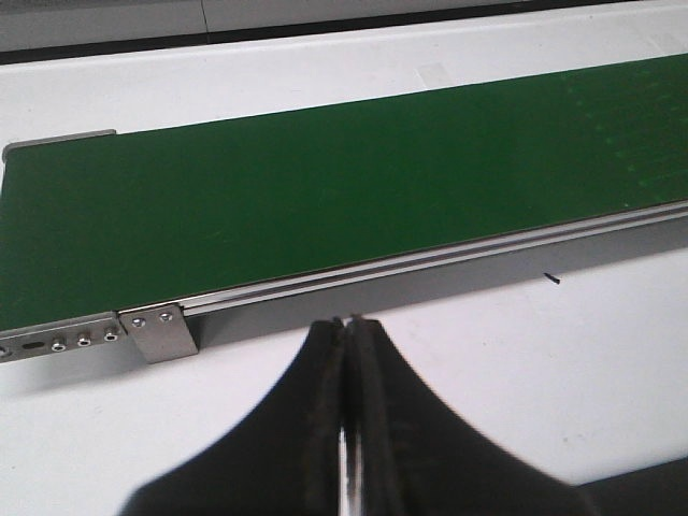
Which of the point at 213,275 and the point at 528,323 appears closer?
the point at 213,275

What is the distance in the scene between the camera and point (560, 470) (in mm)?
330

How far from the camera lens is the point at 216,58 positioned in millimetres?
560

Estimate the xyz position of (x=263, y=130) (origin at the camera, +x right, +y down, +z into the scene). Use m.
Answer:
(-0.061, -0.079, 0.401)

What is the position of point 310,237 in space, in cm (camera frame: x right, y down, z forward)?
(-2.3, 0.2, 34.3)

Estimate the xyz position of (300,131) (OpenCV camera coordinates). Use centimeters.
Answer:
(-3.4, -7.8, 40.1)

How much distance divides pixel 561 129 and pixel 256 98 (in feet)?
0.938

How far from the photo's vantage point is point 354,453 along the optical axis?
0.326 ft

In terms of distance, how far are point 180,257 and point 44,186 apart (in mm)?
116

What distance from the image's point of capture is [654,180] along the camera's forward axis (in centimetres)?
38.1

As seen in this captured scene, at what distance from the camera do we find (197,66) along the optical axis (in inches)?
21.68

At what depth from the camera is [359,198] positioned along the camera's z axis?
36.4cm

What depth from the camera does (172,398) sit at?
349 millimetres

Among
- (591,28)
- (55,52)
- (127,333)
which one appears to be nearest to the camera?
(127,333)

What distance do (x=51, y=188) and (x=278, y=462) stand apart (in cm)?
35.7

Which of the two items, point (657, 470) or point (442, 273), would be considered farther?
point (442, 273)

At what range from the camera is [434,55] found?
1.888 ft

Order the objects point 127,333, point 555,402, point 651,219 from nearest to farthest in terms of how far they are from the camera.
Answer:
point 127,333, point 555,402, point 651,219

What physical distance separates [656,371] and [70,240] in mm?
402

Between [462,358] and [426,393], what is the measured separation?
0.300m

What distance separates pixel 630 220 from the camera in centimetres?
37.5

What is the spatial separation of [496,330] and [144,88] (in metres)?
0.402
